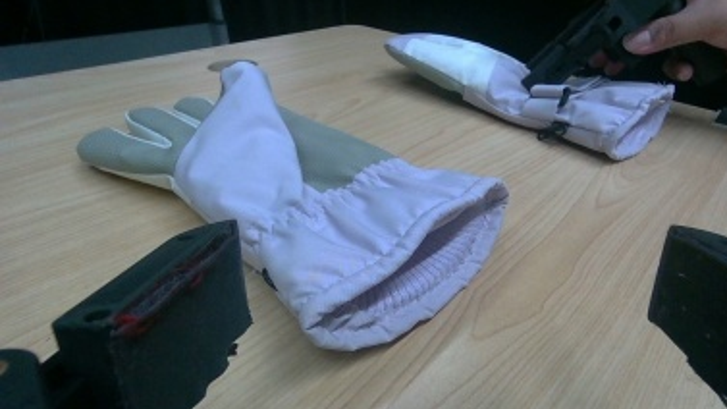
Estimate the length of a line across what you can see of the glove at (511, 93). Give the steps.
True size: about 20.2 cm
Edge pixels: (417, 72), (660, 126)
Apparent size = sqrt((660 - 417)^2 + (126 - 72)^2) = 249 px
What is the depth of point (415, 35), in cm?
38.0
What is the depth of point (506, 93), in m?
0.34
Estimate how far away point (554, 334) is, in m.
0.17
